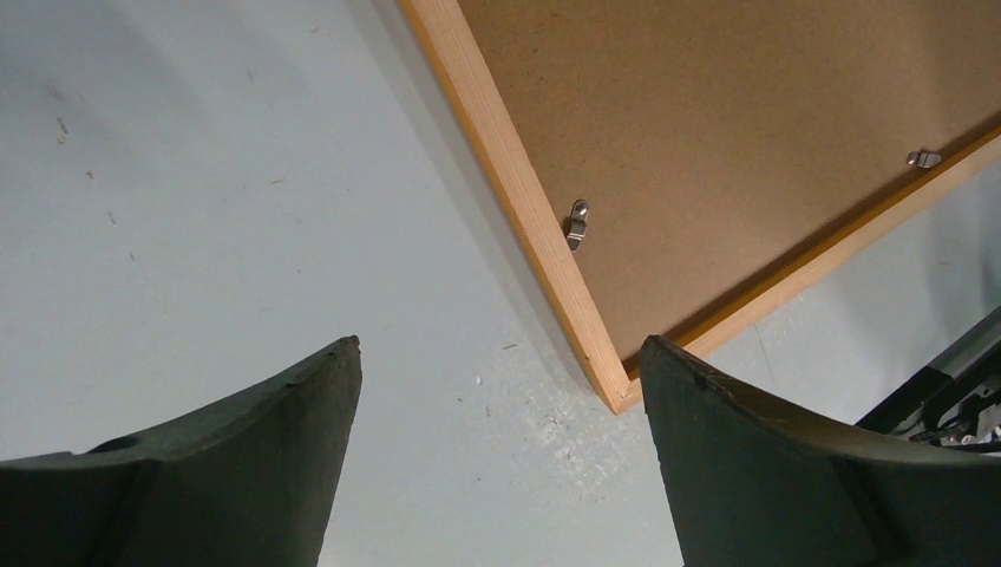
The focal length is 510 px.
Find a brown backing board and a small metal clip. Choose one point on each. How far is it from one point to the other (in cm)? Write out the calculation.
Brown backing board: pixel (727, 117), depth ≈ 23.7 cm
Small metal clip: pixel (578, 213), depth ≈ 22.9 cm
Difference in the image plane ≈ 8.5 cm
Depth difference = 23.7 − 22.9 = 0.8 cm
Total distance = √(difference in the image plane² + depth difference²) = √(8.5² + 0.8²) = 8.5 cm
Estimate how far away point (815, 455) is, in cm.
6.6
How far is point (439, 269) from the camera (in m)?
0.225
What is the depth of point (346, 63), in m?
0.185
